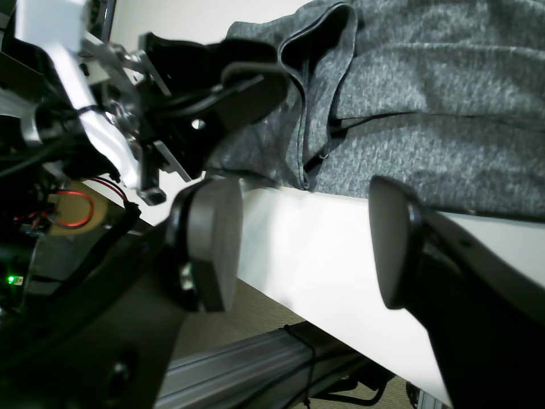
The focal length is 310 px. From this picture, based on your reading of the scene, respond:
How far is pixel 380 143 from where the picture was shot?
0.707 ft

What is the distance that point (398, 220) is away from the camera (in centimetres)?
8.3

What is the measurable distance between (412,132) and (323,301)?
0.14 meters

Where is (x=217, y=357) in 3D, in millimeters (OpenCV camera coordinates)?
(-53, 151, 314)

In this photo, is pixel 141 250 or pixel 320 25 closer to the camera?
pixel 141 250

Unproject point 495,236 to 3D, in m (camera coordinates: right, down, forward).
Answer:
(0.128, 0.018, 0.166)

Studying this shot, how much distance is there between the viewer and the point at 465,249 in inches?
2.65

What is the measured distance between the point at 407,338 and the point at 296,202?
134 mm

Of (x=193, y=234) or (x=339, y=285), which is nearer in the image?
(x=193, y=234)

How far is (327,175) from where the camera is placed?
0.25 m

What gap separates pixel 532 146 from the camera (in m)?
0.15

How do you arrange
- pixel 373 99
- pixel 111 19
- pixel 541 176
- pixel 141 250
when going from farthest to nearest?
pixel 111 19 > pixel 373 99 > pixel 541 176 > pixel 141 250

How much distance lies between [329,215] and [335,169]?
0.04 meters

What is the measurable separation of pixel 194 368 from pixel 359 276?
0.610 ft

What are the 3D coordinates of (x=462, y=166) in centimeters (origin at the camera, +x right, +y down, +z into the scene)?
(11.4, -2.3, 17.6)

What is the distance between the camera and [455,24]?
17.3 centimetres

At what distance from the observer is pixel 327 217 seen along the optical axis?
245 millimetres

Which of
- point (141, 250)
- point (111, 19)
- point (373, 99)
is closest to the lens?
point (141, 250)

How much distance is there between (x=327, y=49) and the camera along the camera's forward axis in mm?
246

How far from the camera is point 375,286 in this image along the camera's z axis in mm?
211

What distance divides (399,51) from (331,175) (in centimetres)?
9.8

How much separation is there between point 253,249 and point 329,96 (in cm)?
15.1

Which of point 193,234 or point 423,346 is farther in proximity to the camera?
point 423,346
